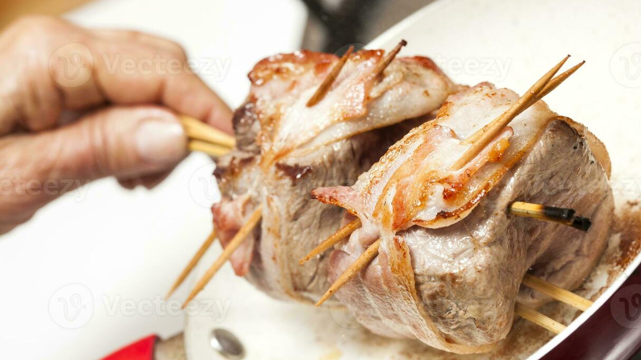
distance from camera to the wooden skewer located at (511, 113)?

23.9 cm

